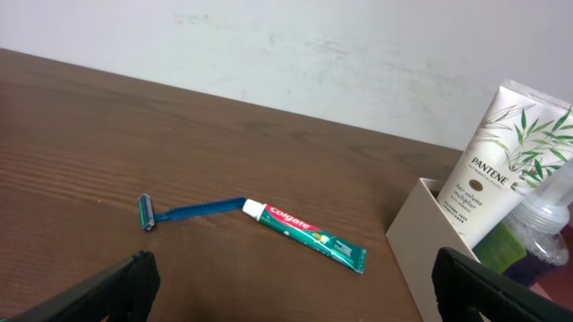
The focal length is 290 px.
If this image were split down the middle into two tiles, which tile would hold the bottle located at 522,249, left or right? Right.
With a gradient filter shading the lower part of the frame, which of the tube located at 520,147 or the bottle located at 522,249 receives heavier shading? The bottle.
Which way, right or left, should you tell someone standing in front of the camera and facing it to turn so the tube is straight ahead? Left.
